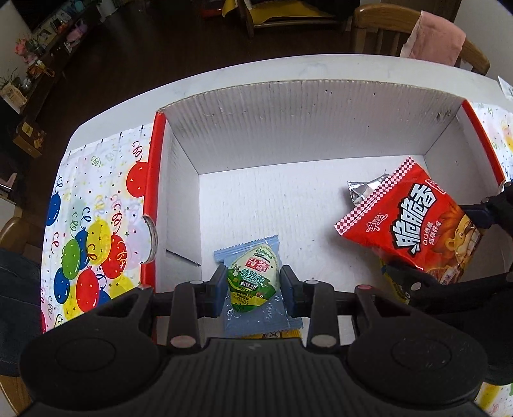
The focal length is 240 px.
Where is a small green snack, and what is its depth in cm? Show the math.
Location: (253, 283)
Endpoints: (250, 250), (258, 306)
Span in the image = √((258 − 250)² + (306 − 250)²) = 57 px
Physical span ≈ 3.8 cm
Depth = focal length × physical span ÷ span in the image = 240 × 3.8 ÷ 57 = 16.0 cm
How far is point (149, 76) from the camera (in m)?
1.437
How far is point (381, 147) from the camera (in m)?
0.224
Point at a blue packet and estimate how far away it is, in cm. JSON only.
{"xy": [259, 258], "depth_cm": 15.5}
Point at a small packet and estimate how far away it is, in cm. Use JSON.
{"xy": [408, 220], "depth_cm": 15.8}
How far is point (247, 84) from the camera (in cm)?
15.6
